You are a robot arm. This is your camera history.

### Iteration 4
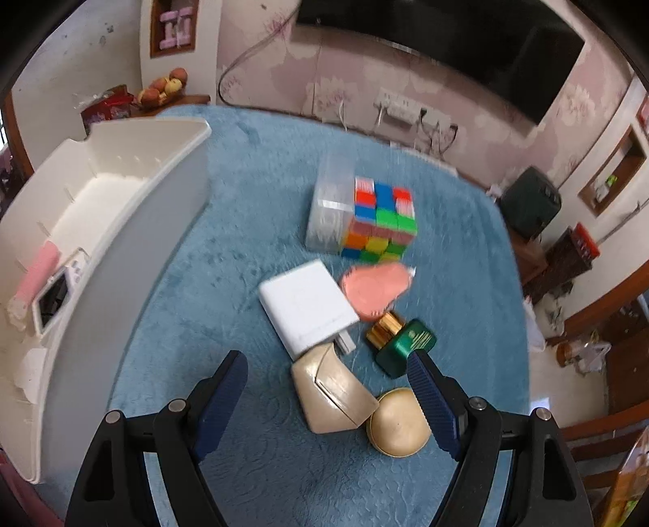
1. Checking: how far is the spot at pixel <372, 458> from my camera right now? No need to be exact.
I'd estimate 151 mm.
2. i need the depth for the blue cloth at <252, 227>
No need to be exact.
I'd estimate 224 mm.

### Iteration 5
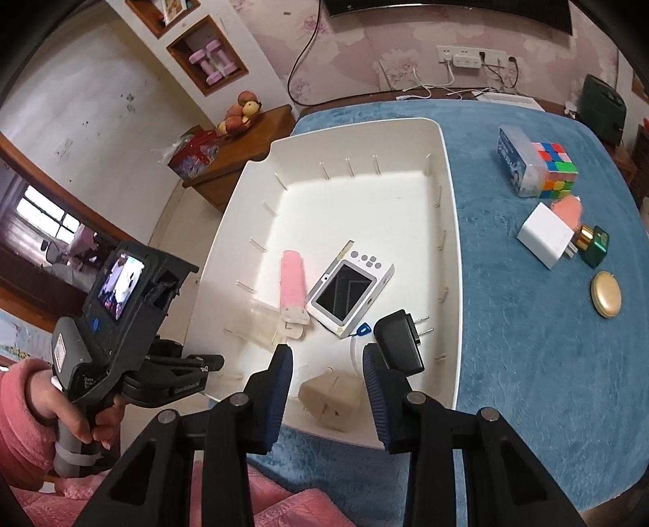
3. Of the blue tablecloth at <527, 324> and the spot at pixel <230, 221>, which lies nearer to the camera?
the blue tablecloth at <527, 324>
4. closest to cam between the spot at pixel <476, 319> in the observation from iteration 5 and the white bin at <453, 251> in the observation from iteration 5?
The white bin at <453, 251> in the observation from iteration 5 is in front.
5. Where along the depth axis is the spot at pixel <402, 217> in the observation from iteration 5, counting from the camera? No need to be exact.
Roughly 289 mm from the viewpoint.
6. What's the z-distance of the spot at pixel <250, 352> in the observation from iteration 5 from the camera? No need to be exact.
About 292 mm.
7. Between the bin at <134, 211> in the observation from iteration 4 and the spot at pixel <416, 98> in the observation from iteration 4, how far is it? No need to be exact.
~1129 mm
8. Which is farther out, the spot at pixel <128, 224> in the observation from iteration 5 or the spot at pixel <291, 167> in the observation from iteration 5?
My answer is the spot at pixel <128, 224> in the observation from iteration 5.
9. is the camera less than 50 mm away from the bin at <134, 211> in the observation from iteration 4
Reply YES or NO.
NO
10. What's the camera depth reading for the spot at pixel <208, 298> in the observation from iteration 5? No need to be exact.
It's roughly 250 mm from the lens.
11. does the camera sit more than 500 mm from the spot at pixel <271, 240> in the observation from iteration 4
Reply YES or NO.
NO
